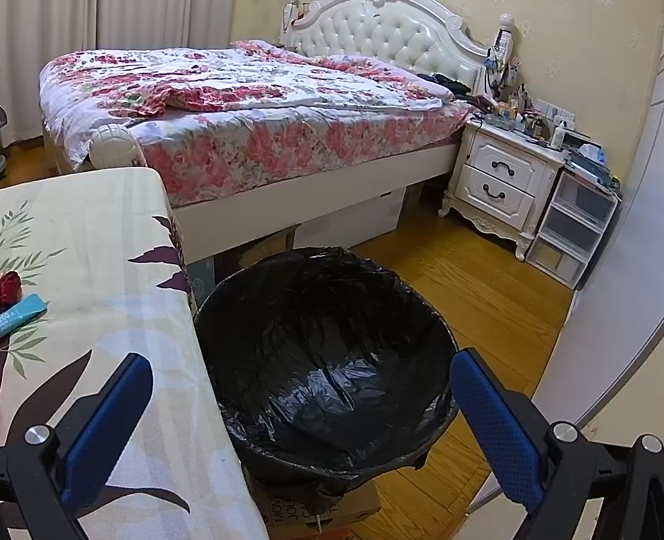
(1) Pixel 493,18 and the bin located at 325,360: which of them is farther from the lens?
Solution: Pixel 493,18
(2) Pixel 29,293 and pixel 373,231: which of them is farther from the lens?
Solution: Pixel 373,231
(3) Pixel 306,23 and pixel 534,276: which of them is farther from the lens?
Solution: Pixel 306,23
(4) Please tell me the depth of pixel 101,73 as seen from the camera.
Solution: ~113 centimeters
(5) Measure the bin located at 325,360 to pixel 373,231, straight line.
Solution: ~117 centimeters
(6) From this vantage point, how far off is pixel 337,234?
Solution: ~139 centimeters
